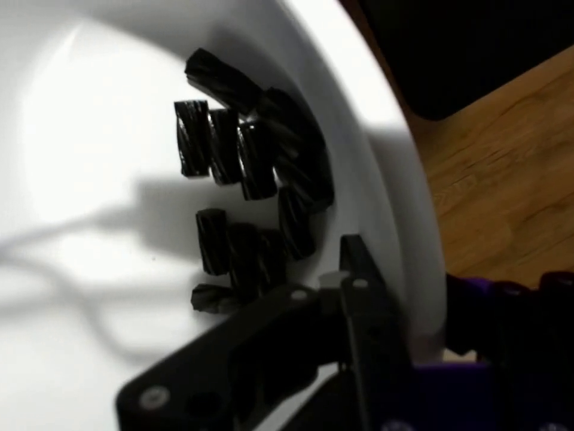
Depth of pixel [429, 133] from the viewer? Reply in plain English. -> 4.2 ft from the camera.
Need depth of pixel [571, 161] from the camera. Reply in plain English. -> About 4.4 ft from the camera.
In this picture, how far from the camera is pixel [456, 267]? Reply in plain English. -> I'd say 4.8 ft.
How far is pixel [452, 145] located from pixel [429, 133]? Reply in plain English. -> Somewhere around 0.3 ft.
